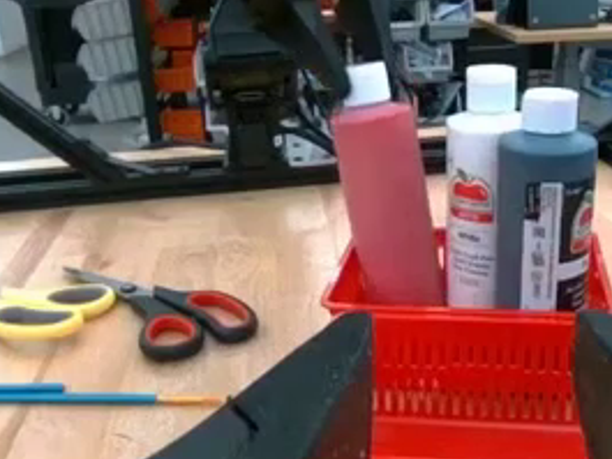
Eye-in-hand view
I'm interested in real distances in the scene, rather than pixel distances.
Quick check: how far is the spot at pixel (292, 128) from the spot at pixel (389, 144)? About 0.363 metres, straight-line.
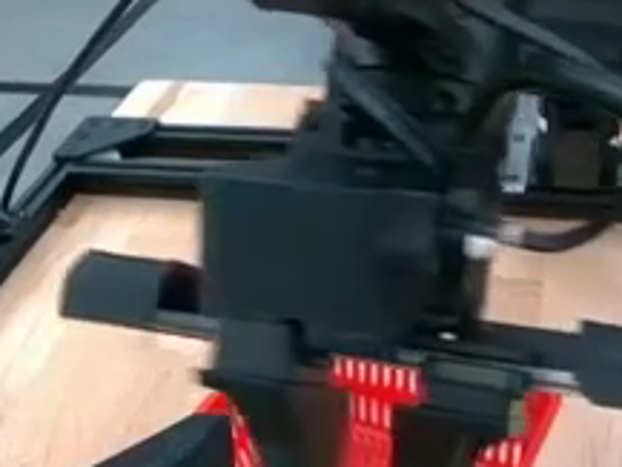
Quick check: how far is the spot at pixel (609, 201) from the spot at pixel (454, 41)? About 0.411 metres, straight-line.
